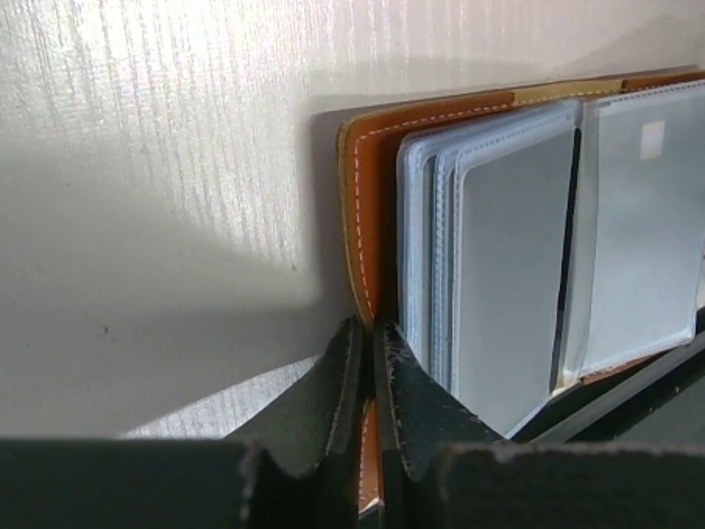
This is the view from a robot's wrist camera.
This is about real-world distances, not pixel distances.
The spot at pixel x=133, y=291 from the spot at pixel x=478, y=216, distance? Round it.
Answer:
I get 3 in.
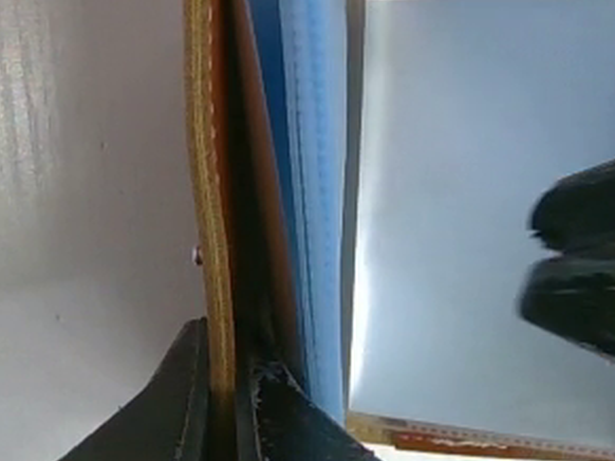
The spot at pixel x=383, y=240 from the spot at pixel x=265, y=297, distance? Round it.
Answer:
I get 2 in.
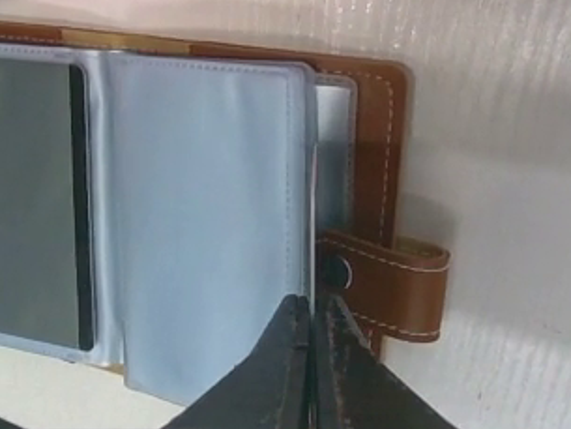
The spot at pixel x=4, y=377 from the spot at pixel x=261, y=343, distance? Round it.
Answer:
I get 7 in.
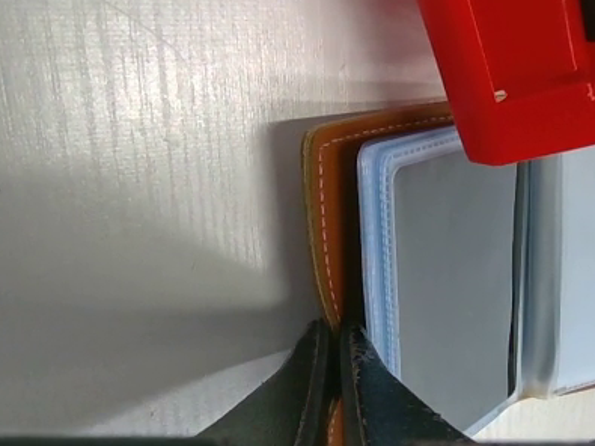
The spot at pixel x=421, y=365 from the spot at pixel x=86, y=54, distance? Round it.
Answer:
I get 4 in.
